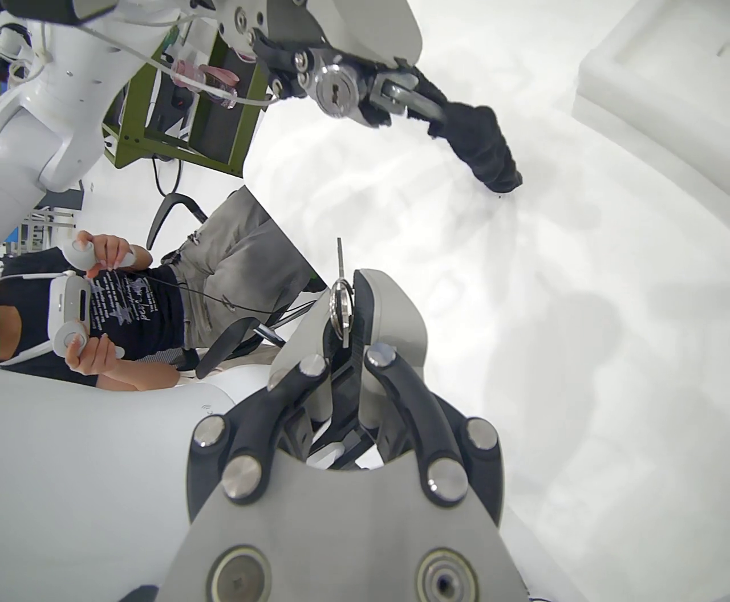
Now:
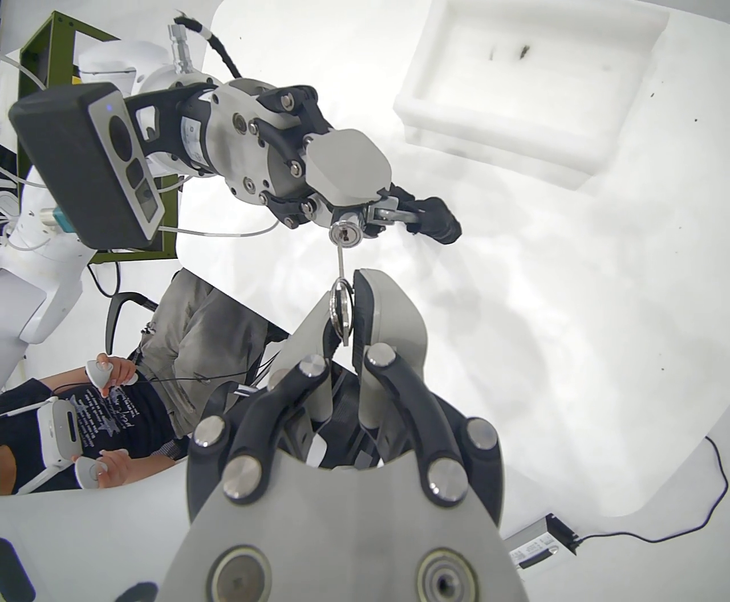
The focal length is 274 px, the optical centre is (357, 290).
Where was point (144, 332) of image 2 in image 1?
[189, 238]
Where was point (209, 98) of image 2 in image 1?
out of view
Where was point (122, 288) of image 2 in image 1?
[178, 189]
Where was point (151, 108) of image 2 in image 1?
out of view
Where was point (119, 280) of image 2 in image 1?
[178, 180]
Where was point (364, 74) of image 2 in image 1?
[542, 17]
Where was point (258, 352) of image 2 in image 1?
[290, 298]
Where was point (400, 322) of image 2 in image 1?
moved
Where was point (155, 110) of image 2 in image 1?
out of view
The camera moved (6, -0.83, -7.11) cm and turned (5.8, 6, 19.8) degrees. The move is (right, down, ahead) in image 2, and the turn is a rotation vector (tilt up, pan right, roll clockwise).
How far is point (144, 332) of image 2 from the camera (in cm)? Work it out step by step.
In image 1: (189, 238)
Lens distortion: small
With the camera's turn undone = (189, 238) rotated by (-5.8, -6, -19.8) degrees = (144, 332)
Disparity in x = 144 − 144 = 0 px, too small to triangulate
Estimated depth ≈ 86.9 cm
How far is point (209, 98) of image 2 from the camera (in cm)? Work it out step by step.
In image 1: out of view, so can't triangulate
Estimated depth ≈ 17.2 cm
